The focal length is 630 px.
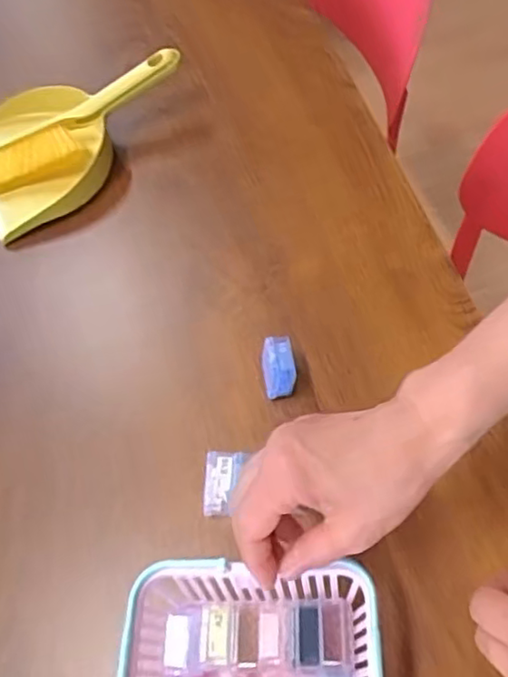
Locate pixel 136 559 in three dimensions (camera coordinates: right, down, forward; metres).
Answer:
(-0.092, 0.174, 0.509)

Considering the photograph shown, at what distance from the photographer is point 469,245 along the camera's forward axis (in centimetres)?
79.5

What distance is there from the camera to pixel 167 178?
27.40 inches

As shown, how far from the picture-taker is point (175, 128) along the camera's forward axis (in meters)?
0.724

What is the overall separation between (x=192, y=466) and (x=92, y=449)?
0.093 m

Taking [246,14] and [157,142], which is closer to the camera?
[157,142]

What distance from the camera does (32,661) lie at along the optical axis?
0.483 meters

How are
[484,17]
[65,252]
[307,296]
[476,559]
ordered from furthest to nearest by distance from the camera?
[484,17], [65,252], [307,296], [476,559]

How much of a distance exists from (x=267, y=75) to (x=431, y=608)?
1.973 ft

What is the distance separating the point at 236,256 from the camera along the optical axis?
24.84 inches

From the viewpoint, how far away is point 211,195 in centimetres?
67.9

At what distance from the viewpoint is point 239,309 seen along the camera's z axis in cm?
60.3

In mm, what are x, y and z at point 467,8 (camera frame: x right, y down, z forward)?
(610, -943, 1756)

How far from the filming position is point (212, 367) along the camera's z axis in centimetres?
58.4

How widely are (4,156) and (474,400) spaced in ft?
1.915

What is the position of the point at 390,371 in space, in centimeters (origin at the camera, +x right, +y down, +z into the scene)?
(12.0, 2.9, 54.9)

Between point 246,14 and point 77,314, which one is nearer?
point 77,314

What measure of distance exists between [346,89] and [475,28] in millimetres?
1258

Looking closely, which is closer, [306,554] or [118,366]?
[306,554]

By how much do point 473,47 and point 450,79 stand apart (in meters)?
0.111

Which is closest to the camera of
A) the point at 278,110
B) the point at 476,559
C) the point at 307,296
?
the point at 476,559

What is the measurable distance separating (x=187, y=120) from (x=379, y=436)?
1.694ft

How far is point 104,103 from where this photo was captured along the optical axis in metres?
0.689
